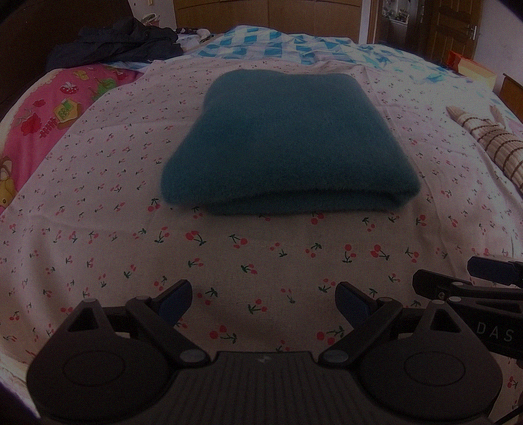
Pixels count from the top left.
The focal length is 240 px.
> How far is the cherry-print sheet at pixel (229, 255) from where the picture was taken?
~18.0 centimetres
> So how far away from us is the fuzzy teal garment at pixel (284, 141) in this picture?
~19.0 centimetres
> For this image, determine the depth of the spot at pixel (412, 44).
~224.9 centimetres
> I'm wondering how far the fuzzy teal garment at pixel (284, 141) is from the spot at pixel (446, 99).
~57.3 centimetres
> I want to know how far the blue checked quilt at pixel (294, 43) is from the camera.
~71.1 centimetres
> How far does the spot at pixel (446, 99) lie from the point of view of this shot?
~42.8 centimetres
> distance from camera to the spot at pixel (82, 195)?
~24.5 centimetres
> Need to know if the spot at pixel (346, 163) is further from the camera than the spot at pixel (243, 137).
no
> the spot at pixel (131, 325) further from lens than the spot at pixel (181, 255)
no
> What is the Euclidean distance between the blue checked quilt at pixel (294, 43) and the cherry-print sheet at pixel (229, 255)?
~89.3 centimetres
